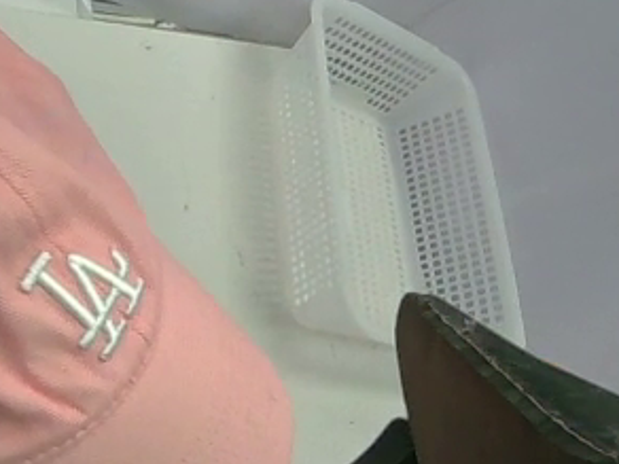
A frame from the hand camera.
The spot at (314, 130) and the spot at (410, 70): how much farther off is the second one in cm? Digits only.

17.3

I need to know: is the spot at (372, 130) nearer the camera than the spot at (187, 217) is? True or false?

false

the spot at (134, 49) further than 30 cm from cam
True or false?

true

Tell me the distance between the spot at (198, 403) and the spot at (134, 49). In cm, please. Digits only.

55.6

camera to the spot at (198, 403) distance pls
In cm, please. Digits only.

26.0

